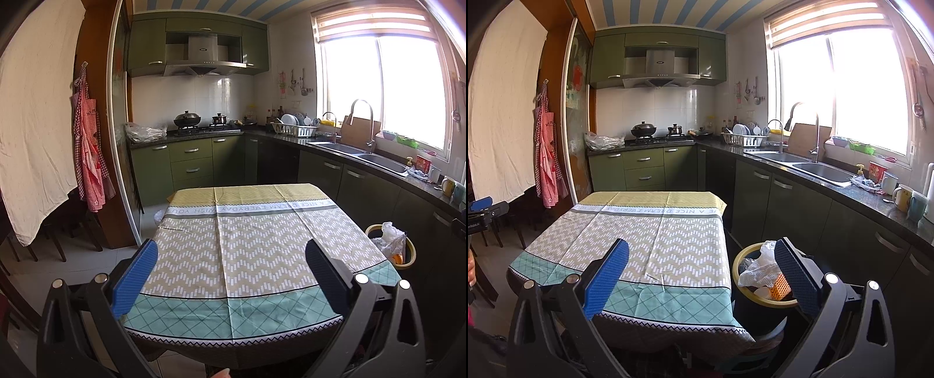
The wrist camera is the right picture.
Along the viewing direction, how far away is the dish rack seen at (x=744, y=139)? approximately 1.56 m
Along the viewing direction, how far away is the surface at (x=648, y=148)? approximately 1.91 m
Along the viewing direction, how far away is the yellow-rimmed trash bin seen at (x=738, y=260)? approximately 0.43 m
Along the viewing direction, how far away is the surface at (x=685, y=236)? approximately 0.47 m
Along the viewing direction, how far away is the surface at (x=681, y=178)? approximately 2.15 m
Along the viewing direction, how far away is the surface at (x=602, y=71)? approximately 1.53 m
